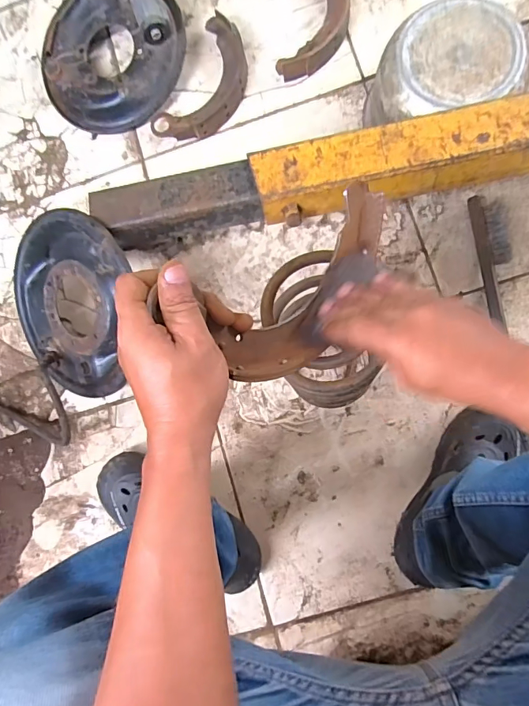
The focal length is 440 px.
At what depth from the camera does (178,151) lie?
2.633 ft

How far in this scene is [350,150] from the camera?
22.90 inches

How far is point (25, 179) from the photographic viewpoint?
0.834 m

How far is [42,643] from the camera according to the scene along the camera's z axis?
26.8 centimetres

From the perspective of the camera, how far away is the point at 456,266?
2.314 ft

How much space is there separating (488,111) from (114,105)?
0.593m

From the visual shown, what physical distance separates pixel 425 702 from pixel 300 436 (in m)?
0.407

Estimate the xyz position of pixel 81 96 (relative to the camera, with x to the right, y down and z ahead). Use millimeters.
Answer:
(-319, -444, 809)

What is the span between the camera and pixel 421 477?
2.152 ft

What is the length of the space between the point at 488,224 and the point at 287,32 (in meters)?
0.486

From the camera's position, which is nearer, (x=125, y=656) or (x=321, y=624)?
(x=125, y=656)

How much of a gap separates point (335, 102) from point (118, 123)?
37.8 centimetres

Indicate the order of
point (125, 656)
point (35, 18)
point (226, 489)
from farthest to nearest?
1. point (35, 18)
2. point (226, 489)
3. point (125, 656)

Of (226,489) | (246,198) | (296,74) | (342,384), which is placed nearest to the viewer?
(342,384)

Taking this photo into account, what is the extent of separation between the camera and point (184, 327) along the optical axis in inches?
11.23

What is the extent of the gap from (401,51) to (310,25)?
9.76 inches

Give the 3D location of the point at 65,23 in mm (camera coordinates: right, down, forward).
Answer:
(-347, -569, 816)

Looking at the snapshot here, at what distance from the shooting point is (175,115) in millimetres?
795

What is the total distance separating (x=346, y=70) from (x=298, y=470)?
669mm

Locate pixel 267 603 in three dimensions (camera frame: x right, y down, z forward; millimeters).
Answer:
(4, 384, 649)

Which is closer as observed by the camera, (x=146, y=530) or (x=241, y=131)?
(x=146, y=530)

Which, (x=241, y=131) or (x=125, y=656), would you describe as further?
(x=241, y=131)

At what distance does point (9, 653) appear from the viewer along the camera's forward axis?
257 millimetres
